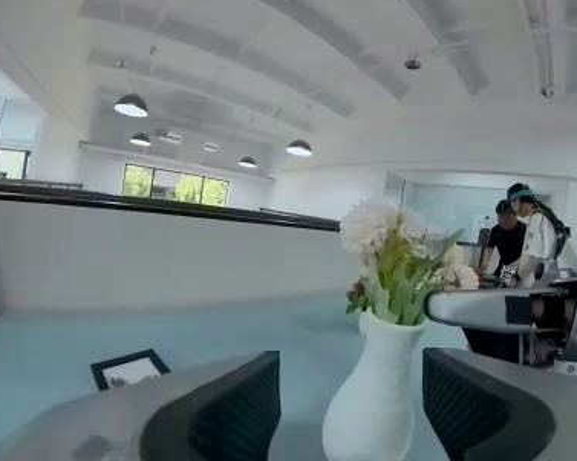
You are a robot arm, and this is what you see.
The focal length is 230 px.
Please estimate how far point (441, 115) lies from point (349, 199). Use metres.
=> Taking depth into account, point (441, 115) and point (349, 199) are 2.58 metres apart.
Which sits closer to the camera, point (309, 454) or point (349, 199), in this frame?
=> Comparing point (309, 454) and point (349, 199), the smaller distance from the camera belongs to point (309, 454).
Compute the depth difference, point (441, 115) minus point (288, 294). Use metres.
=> Point (441, 115) sits deeper in the scene than point (288, 294), by 2.50 metres.
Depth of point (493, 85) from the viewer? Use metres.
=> From the lens, point (493, 85) is about 2.38 metres away.
